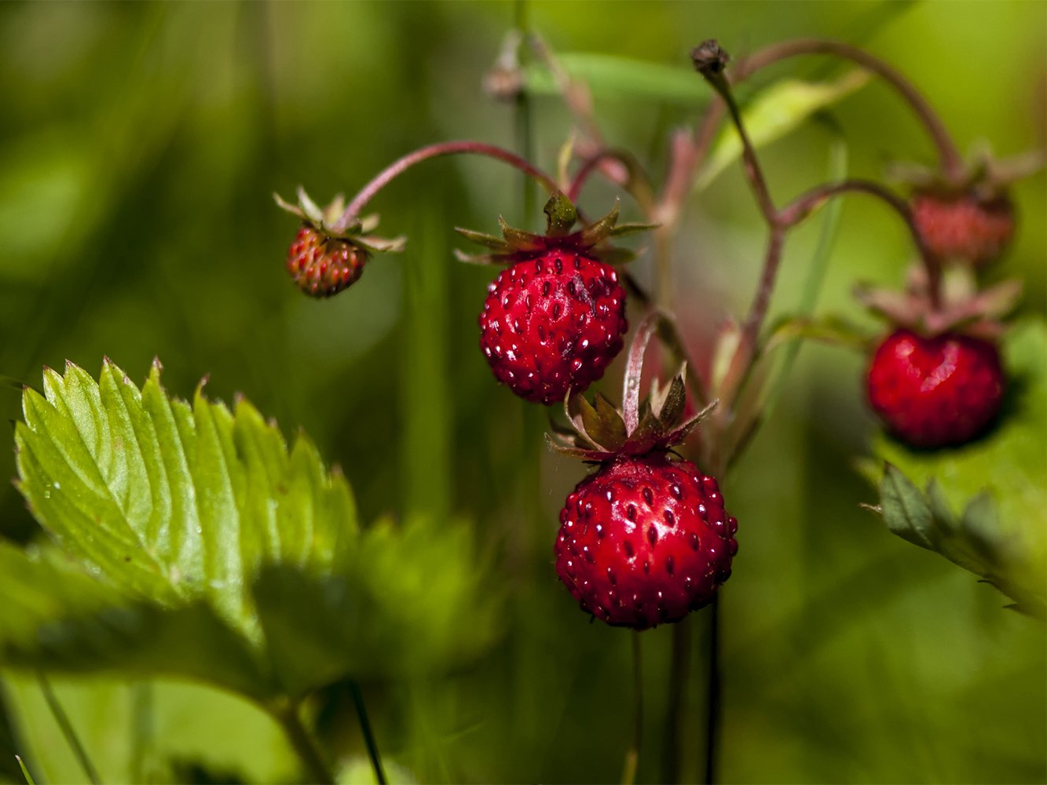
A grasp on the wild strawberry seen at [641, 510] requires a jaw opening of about 1 cm.
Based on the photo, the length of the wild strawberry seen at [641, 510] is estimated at 2 cm.
